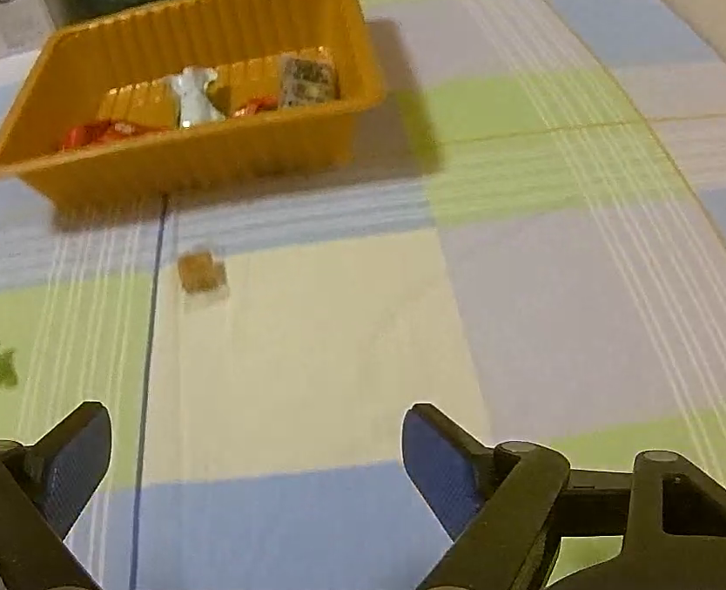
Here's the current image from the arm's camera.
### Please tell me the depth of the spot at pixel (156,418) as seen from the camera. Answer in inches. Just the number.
12.8

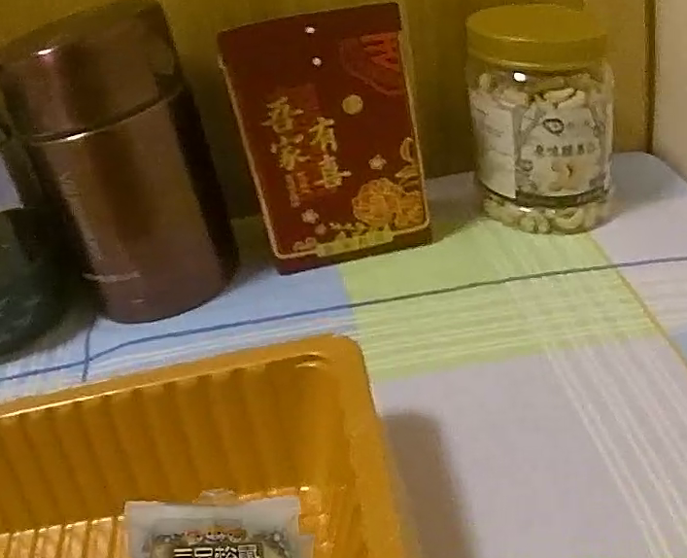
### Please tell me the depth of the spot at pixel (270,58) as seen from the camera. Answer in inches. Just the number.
15.9

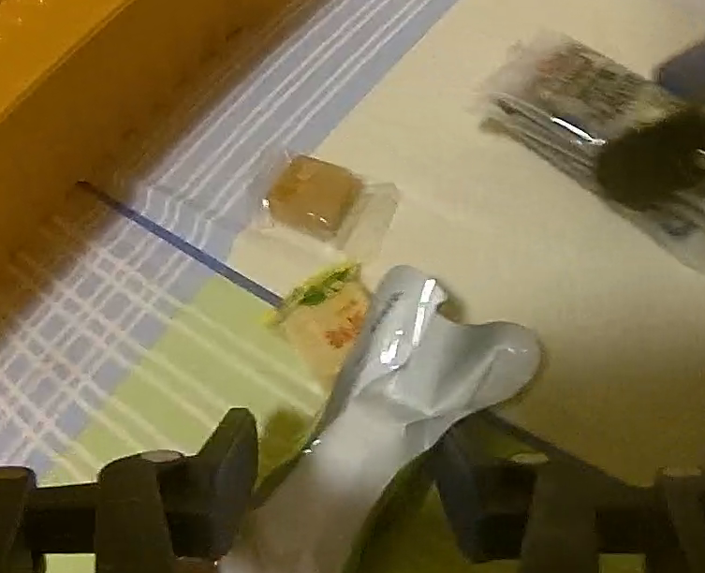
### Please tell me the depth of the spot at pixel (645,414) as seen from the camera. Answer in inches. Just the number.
6.5

